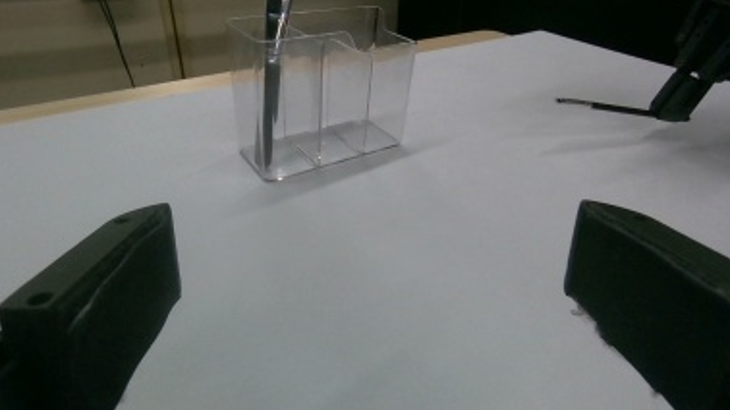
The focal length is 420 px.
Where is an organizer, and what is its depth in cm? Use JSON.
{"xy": [319, 82], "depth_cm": 27.6}
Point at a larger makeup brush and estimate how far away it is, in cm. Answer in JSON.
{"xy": [275, 4], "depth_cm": 28.7}
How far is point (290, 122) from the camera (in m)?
0.280
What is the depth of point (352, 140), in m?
0.319
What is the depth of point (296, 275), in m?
0.230
